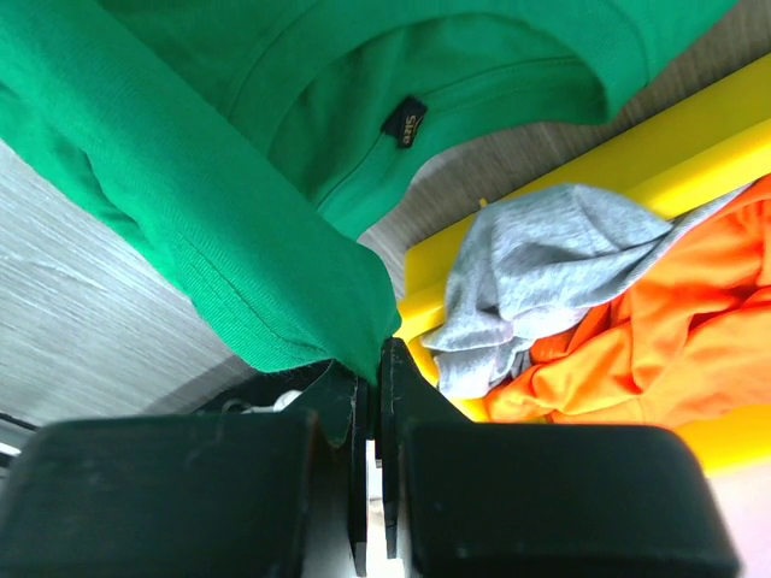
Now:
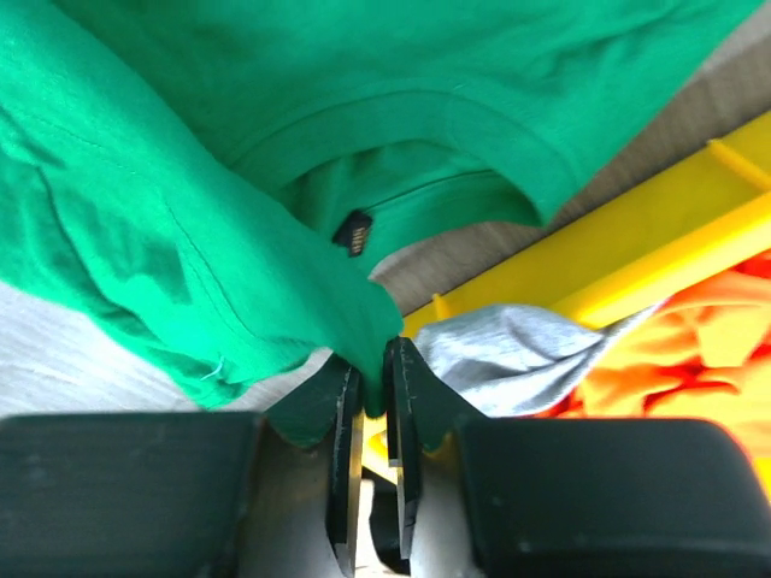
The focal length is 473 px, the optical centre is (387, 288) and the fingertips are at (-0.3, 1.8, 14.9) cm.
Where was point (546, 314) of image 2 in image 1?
[617, 198]
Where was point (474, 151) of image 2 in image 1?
[546, 26]
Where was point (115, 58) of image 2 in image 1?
out of view
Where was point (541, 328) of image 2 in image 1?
[610, 210]
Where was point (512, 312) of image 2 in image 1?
[582, 191]
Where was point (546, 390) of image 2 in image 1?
[607, 282]
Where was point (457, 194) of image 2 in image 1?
[516, 85]
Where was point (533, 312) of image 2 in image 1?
[603, 194]
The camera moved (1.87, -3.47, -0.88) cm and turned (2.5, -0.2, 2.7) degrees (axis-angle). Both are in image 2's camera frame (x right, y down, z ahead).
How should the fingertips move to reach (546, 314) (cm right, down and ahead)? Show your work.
Match in image 1: (617, 198)
Lens distortion: small
With the camera's turn undone = (617, 198) rotated by (-2.5, 0.2, -2.7) degrees = (613, 208)
Shift in y = 208 - 314 = -106 px
Pixels from centre = 208 - 288 = -80 px
Depth = (focal length * move down - pixels from centre * move ahead) / shift = (473 * (-3.47) - (-80) * (-0.88)) / (-106) = (-1641.31 - 70.4) / (-106) = -1711.71 / (-106) = 16.1 cm
Right of the camera = (x - centre x) * depth / focal length = (546 - 387) * 16.1 / 473 = 5.4 cm
Down from the camera = (y - centre y) * depth / focal length = (314 - 288) * 16.1 / 473 = 0.9 cm
Offset = (right, down, depth) - fingertips = (5.4, 0.9, 16.1) - (-0.3, 1.8, 14.9) = (5.7, -0.9, 1.2) cm
Between the fingers? no
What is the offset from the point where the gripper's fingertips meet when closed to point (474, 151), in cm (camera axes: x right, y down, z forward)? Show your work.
Match in image 1: (546, 26)
Lens distortion: small
With the camera's turn undone = (546, 26) rotated by (-2.5, 0.2, -2.7) degrees = (532, 45)
Shift in y = 45 - 151 = -106 px
Pixels from centre = 45 - 288 = -243 px
Depth = (focal length * move down - pixels from centre * move ahead) / shift = (473 * (-3.47) - (-243) * (-0.88)) / (-106) = (-1641.31 - 213.84) / (-106) = -1855.15 / (-106) = 17.5 cm
Right of the camera = (x - centre x) * depth / focal length = (474 - 387) * 17.5 / 473 = 3.2 cm
Down from the camera = (y - centre y) * depth / focal length = (151 - 288) * 17.5 / 473 = -5.1 cm
Offset = (right, down, depth) - fingertips = (3.2, -5.1, 17.5) - (-0.3, 1.8, 14.9) = (3.5, -6.9, 2.6) cm
Between the fingers? no
